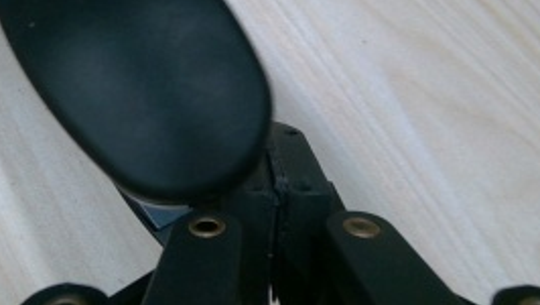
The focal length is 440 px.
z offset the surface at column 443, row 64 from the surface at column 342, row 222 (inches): 4.1
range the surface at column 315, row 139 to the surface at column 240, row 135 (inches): 3.1
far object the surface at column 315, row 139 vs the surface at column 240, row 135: surface at column 315, row 139
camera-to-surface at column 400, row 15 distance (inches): 7.3
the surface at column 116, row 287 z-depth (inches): 6.0
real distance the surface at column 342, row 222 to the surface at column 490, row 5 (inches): 6.1
